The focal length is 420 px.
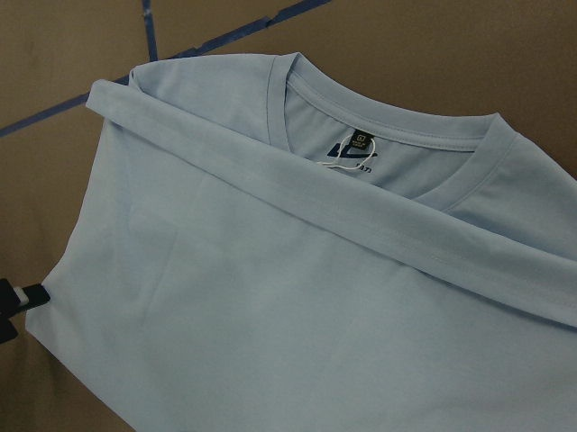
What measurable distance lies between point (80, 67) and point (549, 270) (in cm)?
47.4

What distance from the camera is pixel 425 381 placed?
291mm

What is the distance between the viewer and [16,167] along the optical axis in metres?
0.481

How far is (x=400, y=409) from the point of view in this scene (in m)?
0.296

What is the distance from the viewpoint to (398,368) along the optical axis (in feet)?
0.981

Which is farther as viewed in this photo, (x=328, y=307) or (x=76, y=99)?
(x=76, y=99)

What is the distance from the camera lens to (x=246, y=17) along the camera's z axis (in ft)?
1.211

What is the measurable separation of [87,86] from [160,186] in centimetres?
15.2

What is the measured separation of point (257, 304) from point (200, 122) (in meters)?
0.168

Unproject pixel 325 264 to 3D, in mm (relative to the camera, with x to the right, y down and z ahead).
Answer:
(28, 39, 327)

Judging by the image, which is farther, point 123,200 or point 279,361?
point 123,200

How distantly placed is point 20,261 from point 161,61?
278 mm

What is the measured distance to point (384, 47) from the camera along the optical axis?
31.8 cm

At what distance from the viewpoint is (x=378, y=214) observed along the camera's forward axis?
310mm

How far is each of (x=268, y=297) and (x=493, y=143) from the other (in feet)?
0.668

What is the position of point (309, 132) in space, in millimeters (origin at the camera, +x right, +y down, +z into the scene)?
(16, -67, 339)

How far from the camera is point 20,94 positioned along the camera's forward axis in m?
0.486

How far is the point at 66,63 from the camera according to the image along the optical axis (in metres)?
0.459

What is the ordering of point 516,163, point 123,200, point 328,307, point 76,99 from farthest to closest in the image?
point 76,99 → point 123,200 → point 328,307 → point 516,163

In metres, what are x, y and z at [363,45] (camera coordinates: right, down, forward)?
(0.058, -0.132, 0.325)

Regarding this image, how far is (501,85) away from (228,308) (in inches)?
10.59

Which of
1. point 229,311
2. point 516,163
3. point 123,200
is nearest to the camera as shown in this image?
point 516,163

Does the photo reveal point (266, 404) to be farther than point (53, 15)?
No
